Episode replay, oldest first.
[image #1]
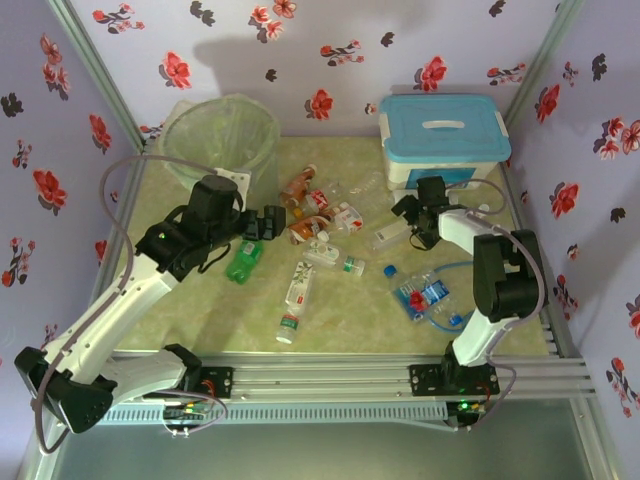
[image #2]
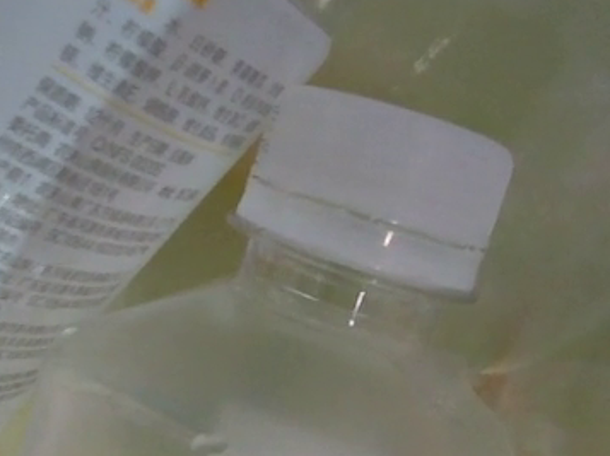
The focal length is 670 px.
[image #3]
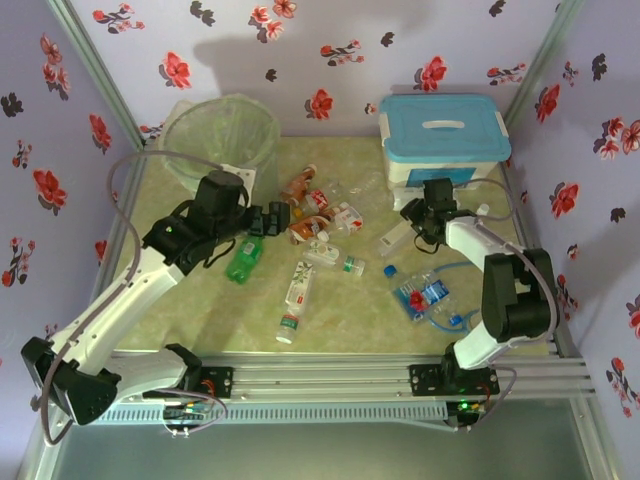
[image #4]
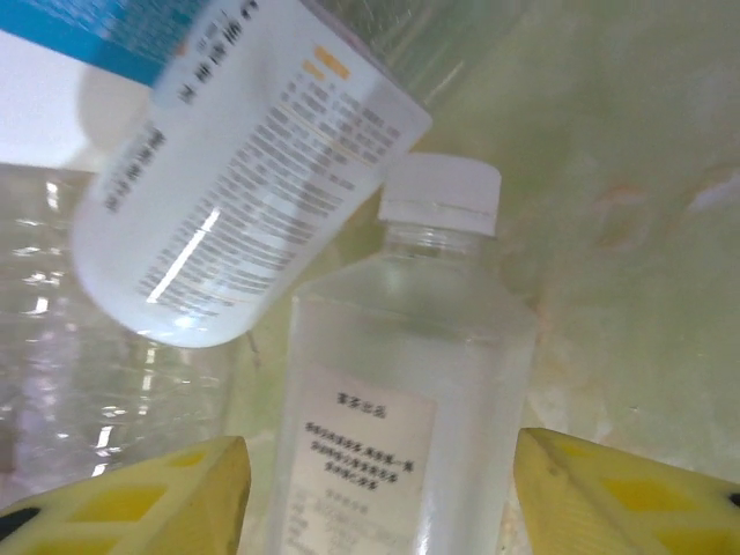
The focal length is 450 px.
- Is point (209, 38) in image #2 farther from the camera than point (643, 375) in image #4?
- nope
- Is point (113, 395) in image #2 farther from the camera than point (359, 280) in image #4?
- nope
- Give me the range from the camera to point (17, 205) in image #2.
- 2.7 inches
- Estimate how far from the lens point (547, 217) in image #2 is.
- 4.2 inches
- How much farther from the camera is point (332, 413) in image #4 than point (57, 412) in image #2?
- 1.2 inches
